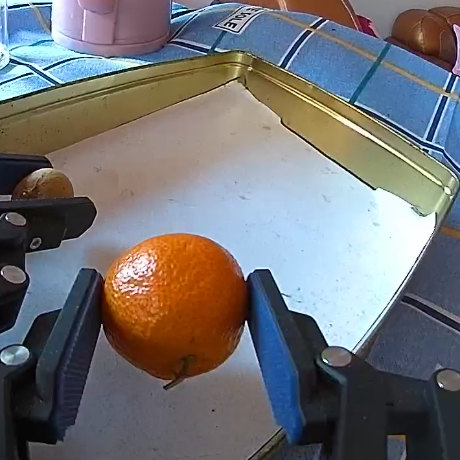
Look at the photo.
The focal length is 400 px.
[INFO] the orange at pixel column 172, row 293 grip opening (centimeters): 4.1
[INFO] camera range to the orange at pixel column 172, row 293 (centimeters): 9.8
